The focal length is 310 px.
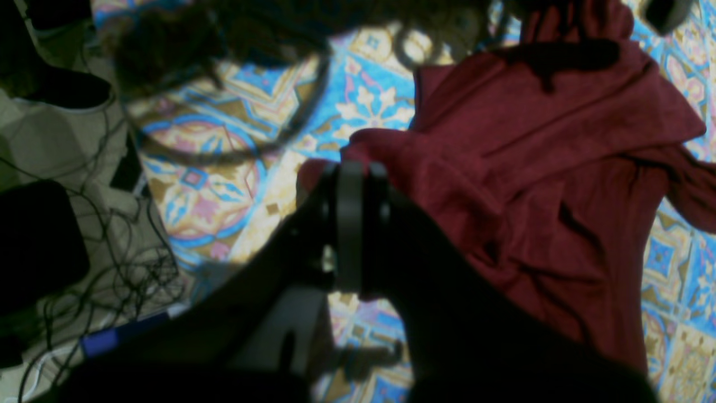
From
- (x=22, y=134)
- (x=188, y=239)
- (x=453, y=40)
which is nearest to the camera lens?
(x=188, y=239)

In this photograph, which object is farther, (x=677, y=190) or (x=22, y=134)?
(x=22, y=134)

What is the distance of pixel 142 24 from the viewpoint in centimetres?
20.3

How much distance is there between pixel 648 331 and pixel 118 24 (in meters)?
0.455

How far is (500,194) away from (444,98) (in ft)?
0.275

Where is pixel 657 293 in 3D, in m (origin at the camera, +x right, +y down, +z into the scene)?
(0.250, 0.076, 0.252)

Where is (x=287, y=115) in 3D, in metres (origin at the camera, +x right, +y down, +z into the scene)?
(-0.049, -0.061, 0.214)

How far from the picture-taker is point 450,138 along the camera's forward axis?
8.92 inches

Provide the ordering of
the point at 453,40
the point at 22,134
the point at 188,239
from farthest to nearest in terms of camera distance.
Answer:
the point at 22,134 > the point at 453,40 > the point at 188,239

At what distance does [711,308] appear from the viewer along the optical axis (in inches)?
10.29

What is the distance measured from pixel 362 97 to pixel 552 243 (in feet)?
0.599

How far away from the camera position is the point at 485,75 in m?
0.239

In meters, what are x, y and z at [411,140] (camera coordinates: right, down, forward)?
(0.034, -0.039, 0.194)

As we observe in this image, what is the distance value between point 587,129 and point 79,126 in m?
1.143

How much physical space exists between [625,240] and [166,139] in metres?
0.355

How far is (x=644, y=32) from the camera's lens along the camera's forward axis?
0.287 m

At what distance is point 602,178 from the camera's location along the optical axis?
251mm

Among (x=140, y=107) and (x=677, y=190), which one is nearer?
(x=140, y=107)

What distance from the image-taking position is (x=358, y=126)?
0.223 m

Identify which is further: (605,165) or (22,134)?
(22,134)

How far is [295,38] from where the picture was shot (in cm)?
22.2

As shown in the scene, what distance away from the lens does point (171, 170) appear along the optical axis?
7.69 inches

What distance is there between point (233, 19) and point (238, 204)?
131 millimetres
